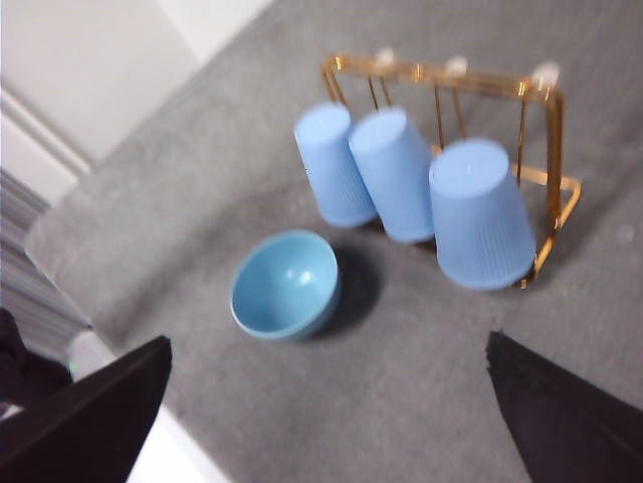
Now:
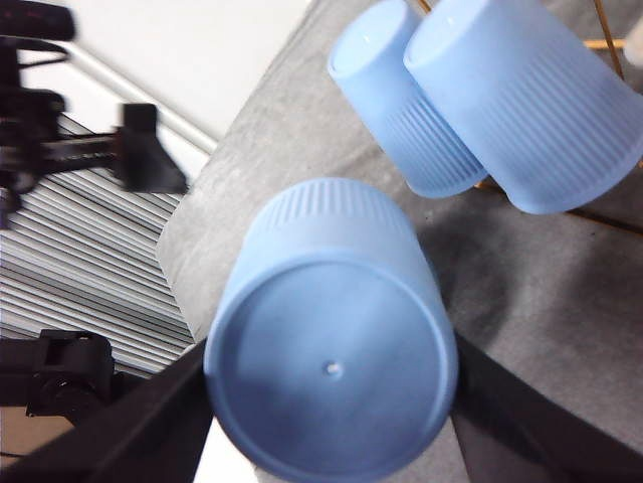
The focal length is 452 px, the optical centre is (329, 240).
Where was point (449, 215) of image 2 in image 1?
[341, 239]
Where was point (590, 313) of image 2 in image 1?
[421, 297]
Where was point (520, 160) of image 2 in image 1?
[399, 209]
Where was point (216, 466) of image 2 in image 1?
hidden
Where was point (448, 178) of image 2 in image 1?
[351, 214]
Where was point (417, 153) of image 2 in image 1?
[337, 196]
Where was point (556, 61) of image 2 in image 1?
[423, 164]
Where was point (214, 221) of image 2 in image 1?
[108, 224]
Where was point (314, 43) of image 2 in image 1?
[221, 90]
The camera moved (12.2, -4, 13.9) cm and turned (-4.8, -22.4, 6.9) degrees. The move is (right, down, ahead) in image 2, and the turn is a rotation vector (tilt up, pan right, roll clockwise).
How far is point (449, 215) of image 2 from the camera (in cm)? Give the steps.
In image 1: (341, 239)
Lens distortion: small
With the camera's turn undone = (341, 239) rotated by (4.8, 22.4, -6.9) degrees = (527, 186)
Disparity in x = 527 - 449 = 78 px
Pixels from centre = 527 - 329 = 198 px
Depth = (focal length × move right - pixels from centre × move ahead) / disparity = (452 × 12.2 - 198 × 13.9) / 78 = (5514.4 - 2752.2) / 78 = 2762.2 / 78 = 35.4 cm
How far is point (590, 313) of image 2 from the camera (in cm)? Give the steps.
In image 1: (421, 297)
Lens distortion: small
With the camera's turn undone = (421, 297) rotated by (4.8, 22.4, -6.9) degrees = (636, 240)
Disparity in y = 240 - 313 = -73 px
Pixels from centre = 240 - 240 = 0 px
Depth = (focal length × move down - pixels from centre × move ahead) / disparity = (452 × (-4) - 0 × 13.9) / (-73) = (-1808 - 0) / (-73) = -1808 / (-73) = 24.8 cm
